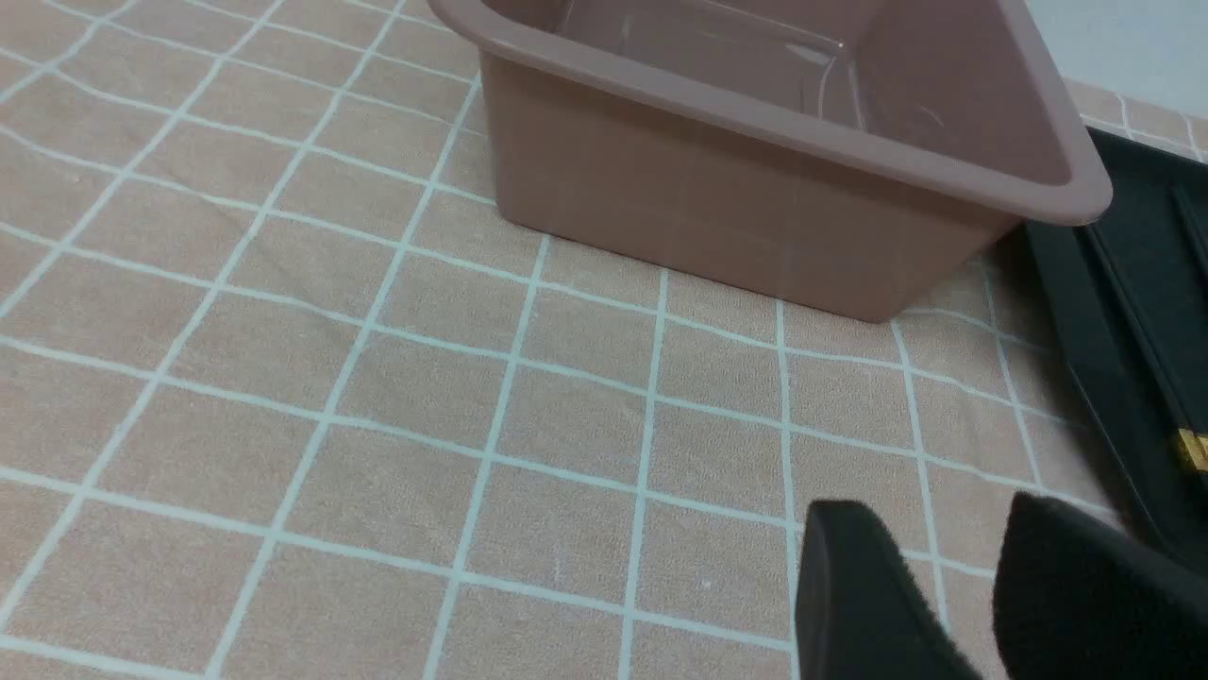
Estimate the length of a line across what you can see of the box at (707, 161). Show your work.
Actual span ≈ 20.2 cm
Opposite edges: (492, 161), (1099, 161)
Span in pixels = 1099 − 492 = 607 px
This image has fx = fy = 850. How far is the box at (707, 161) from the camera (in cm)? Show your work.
Distance = focal length × actual span ÷ span in pixels = 850 × 20.2 ÷ 607 = 28.3 cm
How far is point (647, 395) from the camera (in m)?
0.283
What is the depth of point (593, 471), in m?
0.257
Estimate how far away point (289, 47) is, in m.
0.364
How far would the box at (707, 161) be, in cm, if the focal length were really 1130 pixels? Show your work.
Distance = focal length × actual span ÷ span in pixels = 1130 × 20.2 ÷ 607 = 37.6 cm
